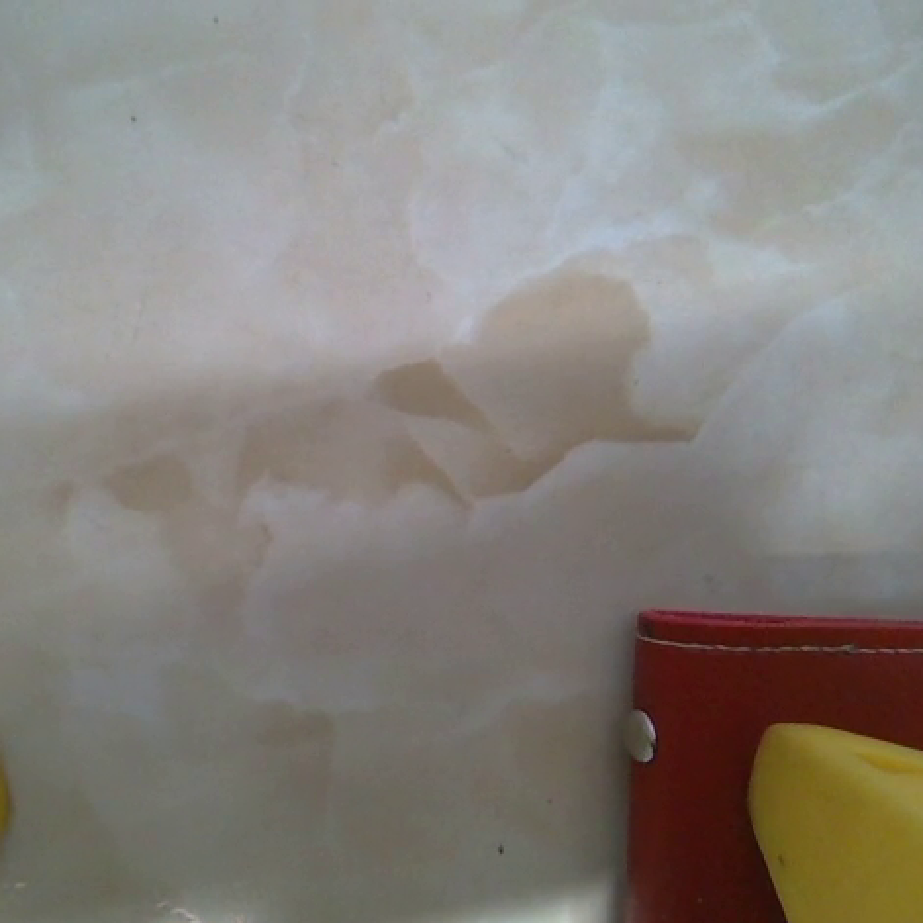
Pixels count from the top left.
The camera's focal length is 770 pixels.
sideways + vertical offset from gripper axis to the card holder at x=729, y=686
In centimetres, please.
right by 4.6 centimeters; up by 0.4 centimeters

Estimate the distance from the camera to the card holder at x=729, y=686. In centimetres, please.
9.8 centimeters

